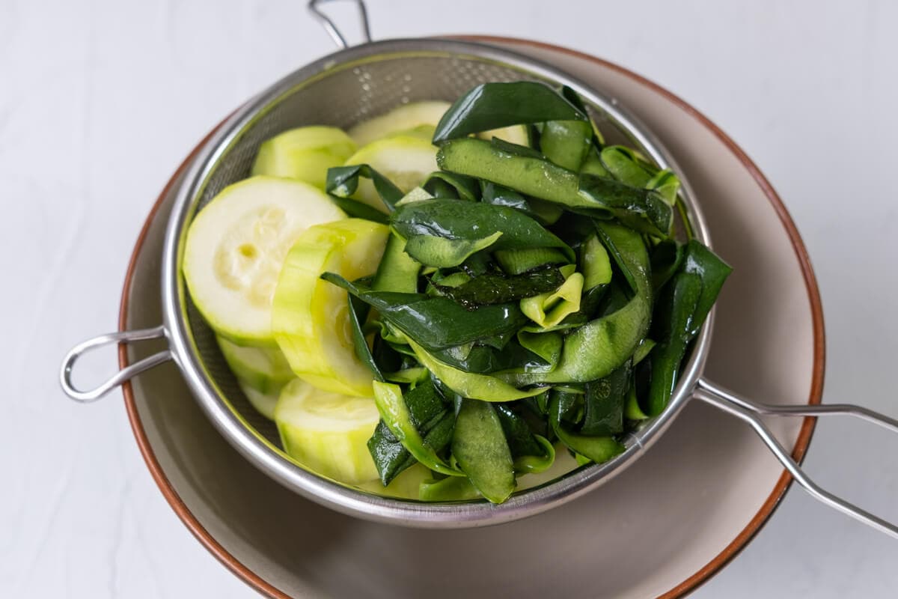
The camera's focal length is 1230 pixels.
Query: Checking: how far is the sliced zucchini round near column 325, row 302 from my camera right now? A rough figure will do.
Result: It's about 43 centimetres away.
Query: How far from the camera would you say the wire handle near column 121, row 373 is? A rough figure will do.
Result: Its depth is about 45 centimetres.
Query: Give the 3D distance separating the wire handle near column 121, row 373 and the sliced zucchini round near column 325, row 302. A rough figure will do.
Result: Around 8 centimetres, point to point.
